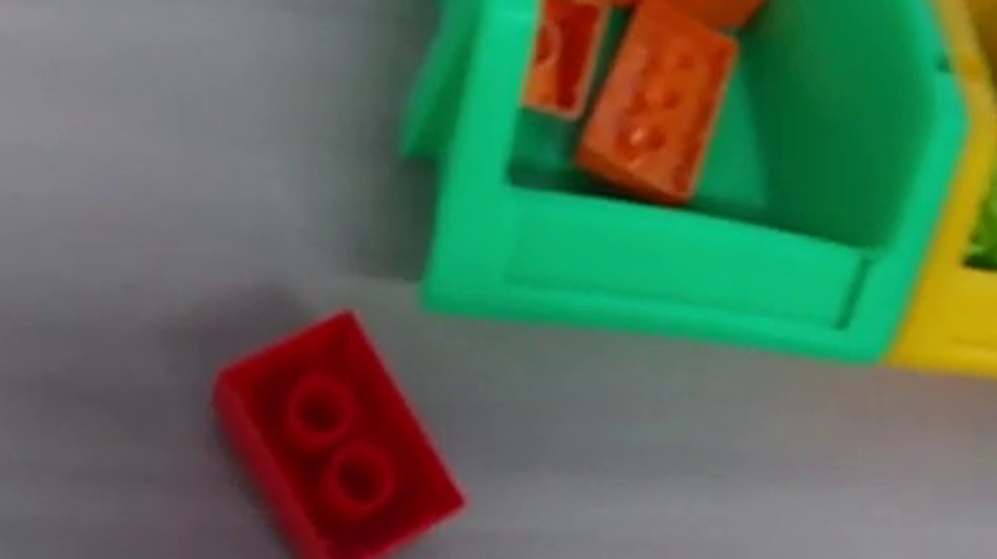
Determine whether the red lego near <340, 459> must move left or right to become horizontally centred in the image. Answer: right
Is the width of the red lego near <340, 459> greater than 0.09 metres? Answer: nope
